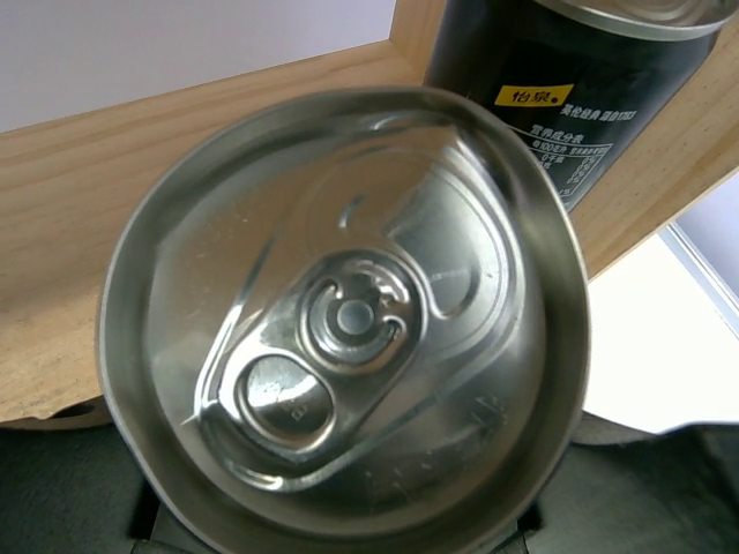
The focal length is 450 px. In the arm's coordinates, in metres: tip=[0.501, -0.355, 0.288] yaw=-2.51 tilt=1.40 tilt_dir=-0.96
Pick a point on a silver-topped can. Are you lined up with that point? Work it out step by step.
Silver-topped can: pixel (345, 312)
Going straight down, the gripper lands at: (350, 333)
Error right in the image ≈ -0.009 m
Error up in the image ≈ -0.027 m (measured in the arm's xy plane; from this camera angle, the point appears above the landing spot)
Image right, in the arm's axes = (cos(yaw), sin(yaw)) = (cos(-2.51), sin(-2.51)) = (-0.807, -0.590)
Image up, in the arm's axes = (-sin(yaw), cos(yaw)) = (0.590, -0.807)
Move = error right × image right + error up × image up = -0.009 × (-0.807, -0.590) + (-0.027) × (0.590, -0.807) = (-0.009, 0.027) m
New position = tip + move = (0.501, -0.355) + (-0.009, 0.027) = (0.492, -0.328) m
Length of the move = √((-0.009)² + 0.027²) = 0.028 m
Lined up (within 0.02 m)? 0.028 ≥ 0.02, so no
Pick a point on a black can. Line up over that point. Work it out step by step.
Black can: pixel (577, 82)
Going straight down, the gripper lands at: (350, 333)
Error right in the image ≈ 0.034 m
Error up in the image ≈ 0.019 m
Image right, in the arm's axes = (cos(yaw), sin(yaw)) = (cos(-2.51), sin(-2.51)) = (-0.807, -0.590)
Image up, in the arm's axes = (-sin(yaw), cos(yaw)) = (0.590, -0.807)
Move = error right × image right + error up × image up = 0.034 × (-0.807, -0.590) + 0.019 × (0.590, -0.807) = (-0.016, -0.035) m
New position = tip + move = (0.501, -0.355) + (-0.016, -0.035) = (0.485, -0.390) m
Length of the move = √((-0.016)² + (-0.035)²) = 0.038 m
Lined up already (within 0.02 m)? 0.038 ≥ 0.02, so no
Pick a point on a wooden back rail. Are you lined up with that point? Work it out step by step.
Wooden back rail: pixel (71, 207)
Going straight down, the gripper lands at: (350, 333)
Error right in the image ≈ -0.128 m
Error up in the image ≈ 0.072 m
Image right, in the arm's axes = (cos(yaw), sin(yaw)) = (cos(-2.51), sin(-2.51)) = (-0.807, -0.590)
Image up, in the arm's axes = (-sin(yaw), cos(yaw)) = (0.590, -0.807)
Move = error right × image right + error up × image up = -0.128 × (-0.807, -0.590) + 0.072 × (0.590, -0.807) = (0.146, 0.017) m
New position = tip + move = (0.501, -0.355) + (0.146, 0.017) = (0.647, -0.338) m
Length of the move = √(0.146² + 0.017²) = 0.147 m
Lined up (within 0.02 m)? 0.147 ≥ 0.02, so no
